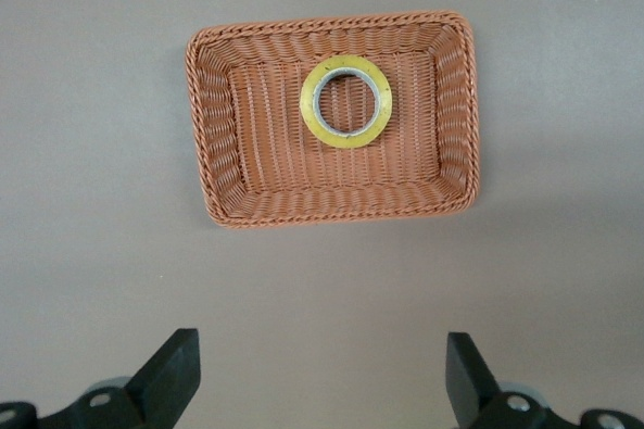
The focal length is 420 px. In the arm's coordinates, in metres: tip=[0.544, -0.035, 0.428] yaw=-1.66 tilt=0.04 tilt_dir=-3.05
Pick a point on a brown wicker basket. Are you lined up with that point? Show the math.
Brown wicker basket: at (332, 203)
Where the gripper would land: (341, 206)
Error right in the picture: about -0.011 m
Error up in the picture: about 0.003 m
Picture right, in the arm's axes = (cos(yaw), sin(yaw)) = (cos(-1.66), sin(-1.66)) = (-0.089, -0.996)
Picture up, in the arm's axes = (-sin(yaw), cos(yaw)) = (0.996, -0.089)
Move = error right * picture right + error up * picture up = -0.011 * (-0.089, -0.996) + 0.003 * (0.996, -0.089) = (0.004, 0.011) m
Goal = tip + move = (0.544, -0.035) + (0.004, 0.011) = (0.548, -0.024) m
Length of the move = sqrt(0.004^2 + 0.011^2) = 0.012 m
Lined up (within 0.02 m)? 0.012 < 0.02, so yes
